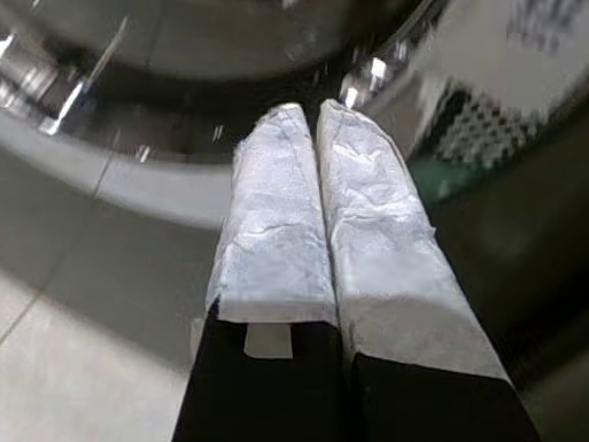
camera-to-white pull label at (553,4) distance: 287 mm
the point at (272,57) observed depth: 374 mm
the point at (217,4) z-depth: 357 mm
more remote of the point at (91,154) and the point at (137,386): the point at (137,386)
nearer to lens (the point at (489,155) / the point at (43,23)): the point at (489,155)
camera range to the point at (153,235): 536 mm
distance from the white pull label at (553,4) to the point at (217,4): 156 mm
